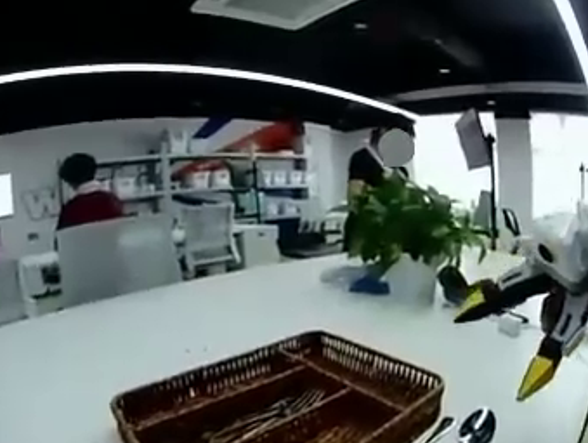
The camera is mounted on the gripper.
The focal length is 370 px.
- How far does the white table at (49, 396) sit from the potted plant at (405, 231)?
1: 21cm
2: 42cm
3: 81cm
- 3
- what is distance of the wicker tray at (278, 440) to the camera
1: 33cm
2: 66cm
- 1
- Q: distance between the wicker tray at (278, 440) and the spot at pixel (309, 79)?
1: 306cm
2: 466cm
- 2
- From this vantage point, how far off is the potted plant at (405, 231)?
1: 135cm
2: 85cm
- 2
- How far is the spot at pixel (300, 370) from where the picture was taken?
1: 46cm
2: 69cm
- 1
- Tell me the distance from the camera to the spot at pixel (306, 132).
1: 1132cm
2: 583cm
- 2
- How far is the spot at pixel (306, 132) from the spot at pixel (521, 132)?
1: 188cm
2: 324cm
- 2
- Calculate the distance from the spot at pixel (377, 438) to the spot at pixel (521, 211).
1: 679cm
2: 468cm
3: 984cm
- 2
